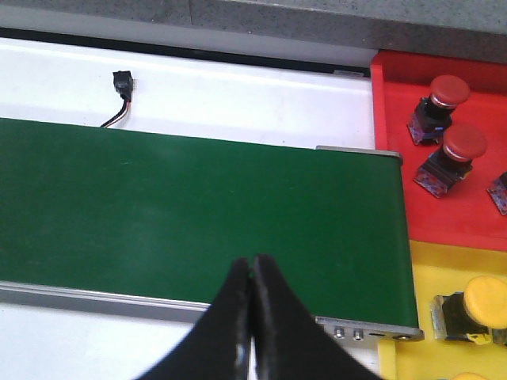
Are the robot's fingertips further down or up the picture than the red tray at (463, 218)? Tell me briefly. The robot's fingertips are further down in the picture.
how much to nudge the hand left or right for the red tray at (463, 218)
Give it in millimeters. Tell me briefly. It comes to 211 millimeters to the right.
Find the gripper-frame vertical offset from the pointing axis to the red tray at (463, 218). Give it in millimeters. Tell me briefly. You'd move 104 millimeters down.
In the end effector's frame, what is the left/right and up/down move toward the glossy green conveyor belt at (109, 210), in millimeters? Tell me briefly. Go 119 millimeters to the left and 63 millimeters down.
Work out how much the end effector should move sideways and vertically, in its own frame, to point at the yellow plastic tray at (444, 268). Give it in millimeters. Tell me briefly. Move 177 millimeters to the right and 136 millimeters down.
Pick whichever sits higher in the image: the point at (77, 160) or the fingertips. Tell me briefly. In the image, the point at (77, 160) appears higher than the fingertips.
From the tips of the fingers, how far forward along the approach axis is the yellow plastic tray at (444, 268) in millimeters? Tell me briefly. About 220 millimeters.
